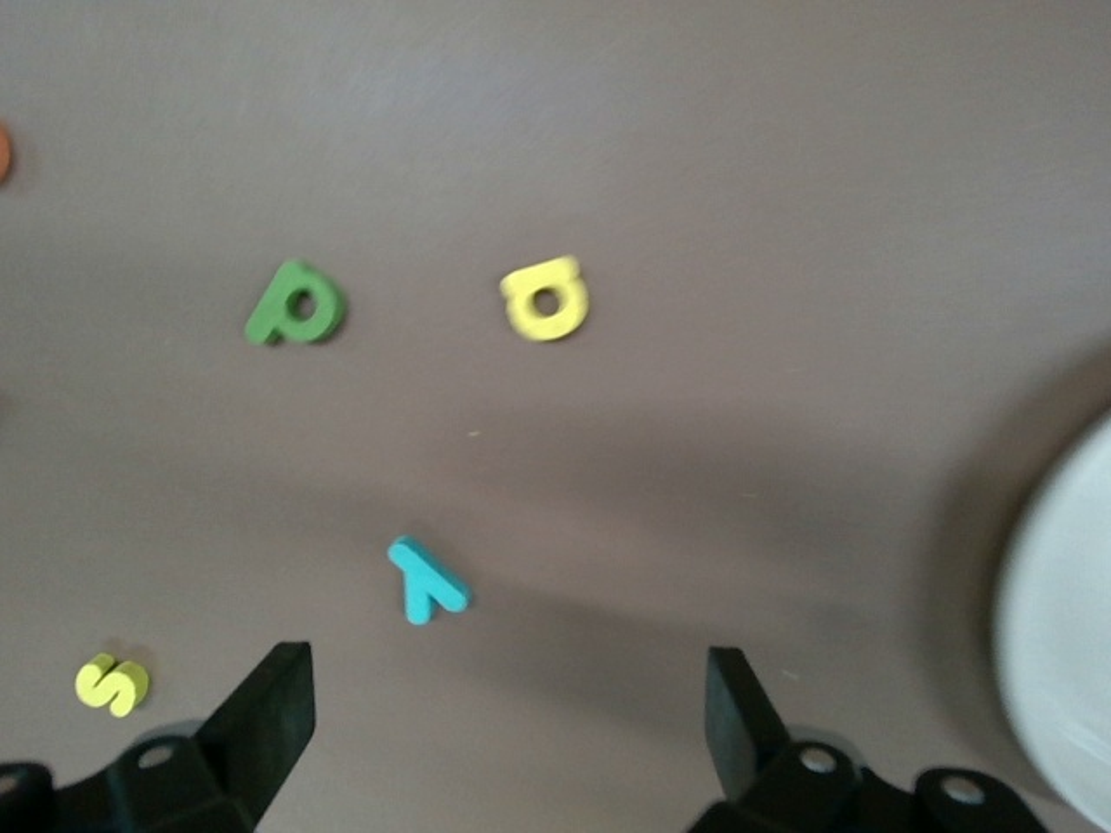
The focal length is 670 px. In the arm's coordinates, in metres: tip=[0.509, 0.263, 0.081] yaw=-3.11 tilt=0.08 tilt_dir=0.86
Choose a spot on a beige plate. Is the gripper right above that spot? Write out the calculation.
Beige plate: at (1063, 679)
Spot straight below the gripper: (541, 538)
Offset right in the image ≈ 0.189 m
Offset up in the image ≈ -0.050 m
Image right, in the arm's axes = (cos(yaw), sin(yaw)) = (cos(-3.11), sin(-3.11)) = (-1.000, -0.032)
Image up, in the arm's axes = (-sin(yaw), cos(yaw)) = (0.032, -1.000)
Move = offset right × image right + offset up × image up = 0.189 × (-1.000, -0.032) + (-0.050) × (0.032, -1.000) = (-0.191, 0.044) m
New position = tip + move = (0.509, 0.263) + (-0.191, 0.044) = (0.318, 0.307) m
Length of the move = √((-0.191)² + 0.044²) = 0.196 m
Lined up (within 0.02 m)? 0.196 ≥ 0.02, so no
